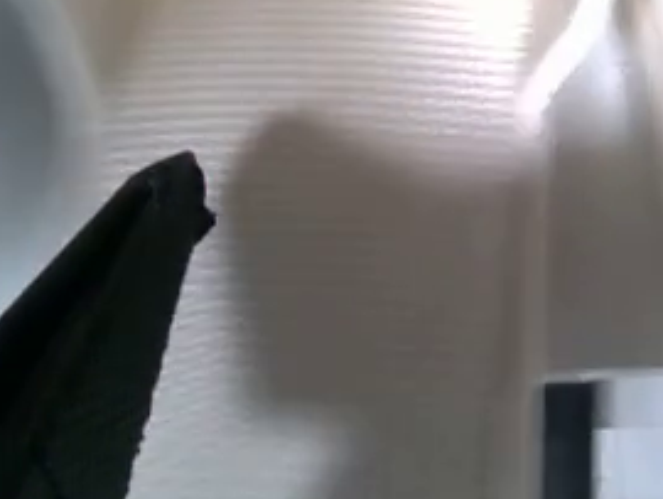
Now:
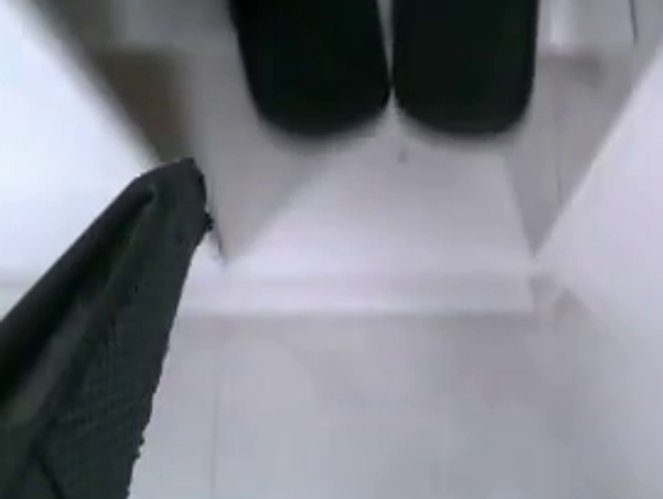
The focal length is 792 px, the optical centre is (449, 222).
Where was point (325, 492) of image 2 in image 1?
out of view
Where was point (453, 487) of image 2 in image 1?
out of view
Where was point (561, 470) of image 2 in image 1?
out of view
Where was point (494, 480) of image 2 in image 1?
out of view
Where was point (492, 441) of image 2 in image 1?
out of view
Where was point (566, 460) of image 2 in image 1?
out of view
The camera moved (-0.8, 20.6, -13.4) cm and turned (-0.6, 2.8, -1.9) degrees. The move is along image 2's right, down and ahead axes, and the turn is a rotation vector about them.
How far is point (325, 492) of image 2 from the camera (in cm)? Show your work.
In image 1: out of view, so can't triangulate
Depth by eye ≈ 82.7 cm
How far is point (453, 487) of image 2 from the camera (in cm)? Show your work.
In image 1: out of view, so can't triangulate
Depth by eye ≈ 83.2 cm
